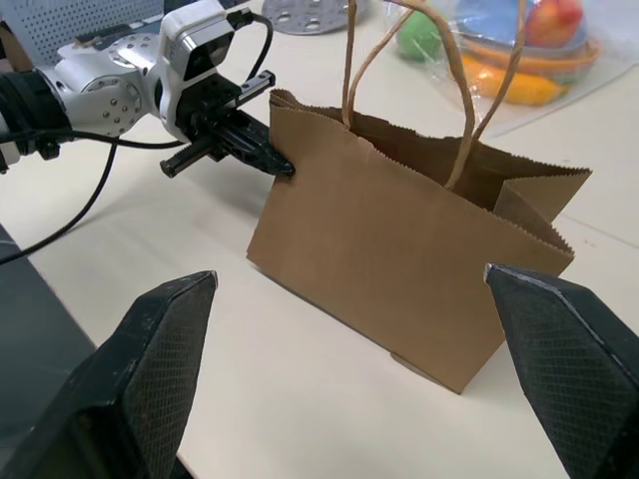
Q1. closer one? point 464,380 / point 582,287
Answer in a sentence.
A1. Comparing how far point 464,380 and point 582,287 are from the camera, the nearer is point 582,287.

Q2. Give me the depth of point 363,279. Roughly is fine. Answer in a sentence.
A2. From where the picture was taken, point 363,279 is about 0.27 m away.

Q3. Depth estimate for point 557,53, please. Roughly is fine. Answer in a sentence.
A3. The camera sees point 557,53 at a depth of 0.50 m.

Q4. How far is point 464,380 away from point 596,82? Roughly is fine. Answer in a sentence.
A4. The 3D distance between point 464,380 and point 596,82 comes to 0.49 m.

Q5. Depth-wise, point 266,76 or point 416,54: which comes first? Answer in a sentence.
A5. Looking at point 266,76 and point 416,54, the camera sits closer to point 266,76.

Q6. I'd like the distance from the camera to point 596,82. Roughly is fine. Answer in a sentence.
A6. The distance between the camera and point 596,82 comes out to 0.52 m.

